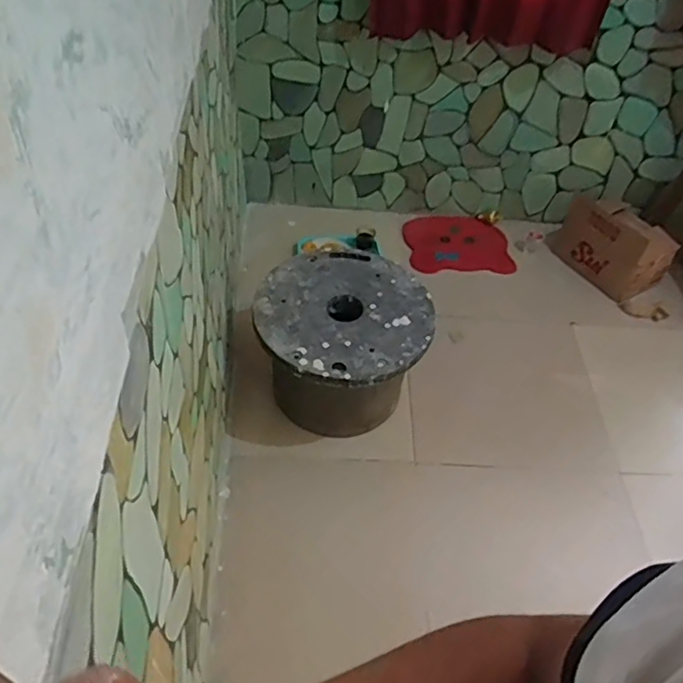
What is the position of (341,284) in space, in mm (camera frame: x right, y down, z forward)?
(-1, -164, 1784)

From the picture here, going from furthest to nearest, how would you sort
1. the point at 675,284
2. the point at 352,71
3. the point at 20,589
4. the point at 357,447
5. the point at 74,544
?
1. the point at 675,284
2. the point at 352,71
3. the point at 357,447
4. the point at 74,544
5. the point at 20,589

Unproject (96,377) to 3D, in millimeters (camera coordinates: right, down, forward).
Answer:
(-224, 33, 566)

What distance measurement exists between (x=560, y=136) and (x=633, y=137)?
0.267 meters

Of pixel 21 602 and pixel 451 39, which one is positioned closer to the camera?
pixel 21 602

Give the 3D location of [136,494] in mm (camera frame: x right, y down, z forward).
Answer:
(-241, 179, 727)

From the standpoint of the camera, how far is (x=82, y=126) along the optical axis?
0.534m

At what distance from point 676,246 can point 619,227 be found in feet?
0.644

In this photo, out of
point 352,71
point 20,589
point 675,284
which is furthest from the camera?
point 675,284

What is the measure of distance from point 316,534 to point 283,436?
30.5 cm

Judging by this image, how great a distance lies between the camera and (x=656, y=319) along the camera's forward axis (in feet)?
7.572

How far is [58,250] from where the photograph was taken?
47.9cm

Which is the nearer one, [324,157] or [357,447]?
[357,447]

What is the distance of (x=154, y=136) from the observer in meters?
0.816

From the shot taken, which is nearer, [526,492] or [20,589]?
[20,589]

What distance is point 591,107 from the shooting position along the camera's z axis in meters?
2.107

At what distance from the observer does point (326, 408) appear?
1.844m

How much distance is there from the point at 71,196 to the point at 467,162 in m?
2.046

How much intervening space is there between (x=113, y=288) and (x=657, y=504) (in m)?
1.701

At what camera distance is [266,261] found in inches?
92.19

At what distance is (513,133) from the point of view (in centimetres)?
223.9

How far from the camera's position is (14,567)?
0.405 metres

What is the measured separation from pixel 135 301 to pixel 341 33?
5.069 ft
